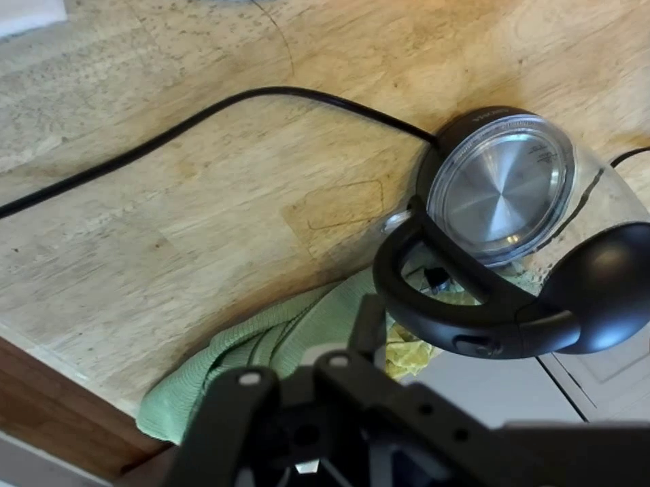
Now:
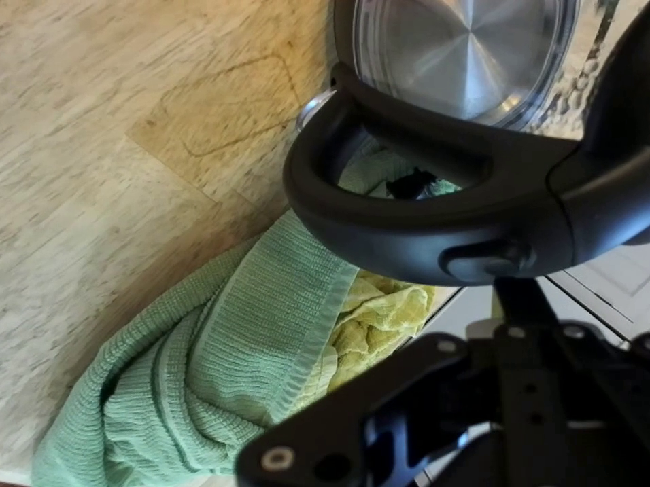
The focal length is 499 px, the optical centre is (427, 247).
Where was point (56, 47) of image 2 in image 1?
[262, 161]
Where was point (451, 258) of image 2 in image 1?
[459, 340]
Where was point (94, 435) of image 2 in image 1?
[197, 390]
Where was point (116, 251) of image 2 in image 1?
[246, 276]
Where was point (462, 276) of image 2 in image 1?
[462, 350]
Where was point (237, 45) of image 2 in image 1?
[358, 172]
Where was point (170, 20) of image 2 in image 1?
[326, 155]
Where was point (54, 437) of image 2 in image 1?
[171, 385]
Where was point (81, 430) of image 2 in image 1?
[191, 385]
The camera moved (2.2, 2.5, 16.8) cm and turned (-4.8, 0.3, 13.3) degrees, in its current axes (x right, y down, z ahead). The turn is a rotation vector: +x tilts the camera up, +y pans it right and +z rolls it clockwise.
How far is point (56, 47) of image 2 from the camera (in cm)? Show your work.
In image 1: (262, 161)
Lens distortion: small
Without the rotation = (262, 161) rotated by (4.8, -0.3, -13.3) degrees = (236, 159)
Disparity in x = 236 - 56 = 180 px
Pixels from centre = 236 - 427 = -191 px
Depth = (focal length × move right - pixels from centre × move ahead) / disparity = (499 × 2.2 - (-191) × 16.8) / 180 = (1097.8 - (-3208.8)) / 180 = 4306.6 / 180 = 23.9 cm
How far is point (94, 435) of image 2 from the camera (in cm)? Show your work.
In image 1: (197, 390)
Lens distortion: small
Without the rotation = (197, 390) rotated by (4.8, -0.3, -13.3) degrees = (233, 394)
Disparity in x = 233 - 94 = 139 px
Pixels from centre = 233 - 427 = -194 px
Depth = (focal length × move right - pixels from centre × move ahead) / disparity = (499 × 2.2 - (-194) × 16.8) / 139 = (1097.8 - (-3259.2)) / 139 = 4357 / 139 = 31.3 cm
